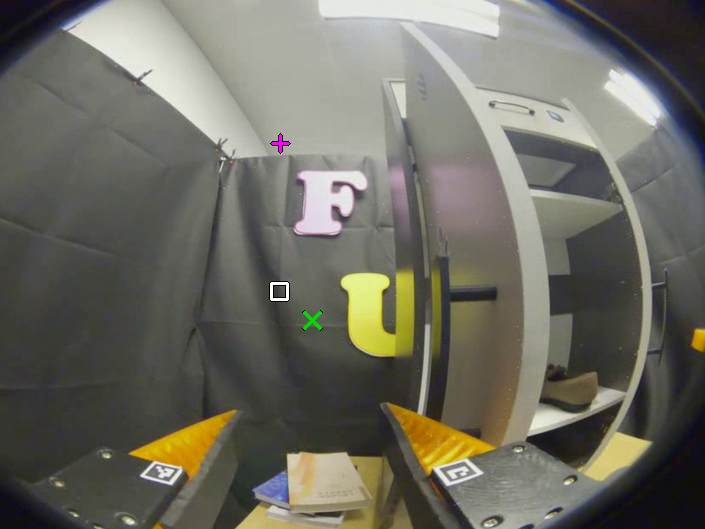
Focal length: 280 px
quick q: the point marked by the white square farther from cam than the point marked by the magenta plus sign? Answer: Nope
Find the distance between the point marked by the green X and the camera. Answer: 92.0 cm
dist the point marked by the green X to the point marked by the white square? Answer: 17.2 cm
